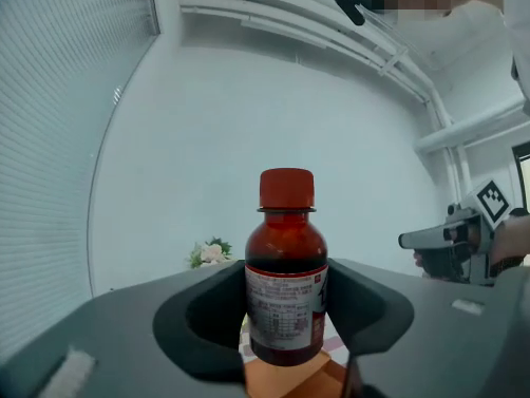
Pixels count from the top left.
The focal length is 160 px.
Give me the width of the red cap, please.
Answer: 3.4 centimeters
What's the camera depth reading for the red cap?
Answer: 9.6 centimeters
Distance from the red cap at pixel column 285, row 188 to the label at pixel column 283, row 304?
Answer: 7.0 centimeters
How far into the scene is the label, counting from the camera?
Answer: 7.9 centimeters
